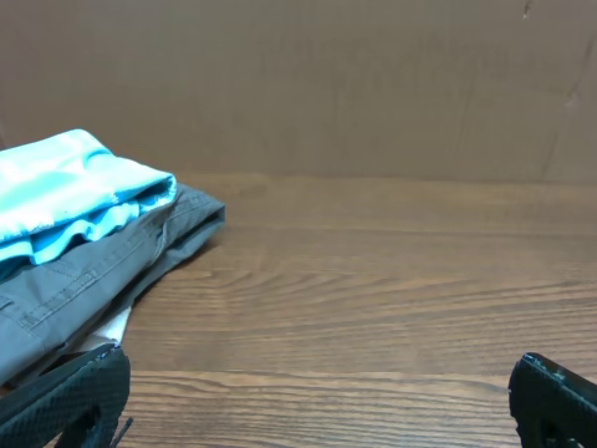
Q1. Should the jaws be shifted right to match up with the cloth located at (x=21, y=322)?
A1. no

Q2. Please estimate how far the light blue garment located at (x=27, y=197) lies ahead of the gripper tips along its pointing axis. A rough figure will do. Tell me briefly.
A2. That'd be 22 cm.

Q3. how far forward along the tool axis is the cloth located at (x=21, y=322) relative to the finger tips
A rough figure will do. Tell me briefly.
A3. 12 cm from the fingertips.

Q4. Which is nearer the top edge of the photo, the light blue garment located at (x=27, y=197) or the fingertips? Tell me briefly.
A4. The light blue garment located at (x=27, y=197) is nearer the top of the photo than the fingertips.

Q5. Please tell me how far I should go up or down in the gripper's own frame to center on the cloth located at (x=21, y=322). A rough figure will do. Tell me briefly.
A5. Go 9 cm down.

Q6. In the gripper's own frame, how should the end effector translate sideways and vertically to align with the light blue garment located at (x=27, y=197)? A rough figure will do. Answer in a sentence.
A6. It's 23 cm to the left and 5 cm down in the gripper's frame.

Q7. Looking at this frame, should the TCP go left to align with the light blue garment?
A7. yes

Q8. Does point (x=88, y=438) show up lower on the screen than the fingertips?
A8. Yes.

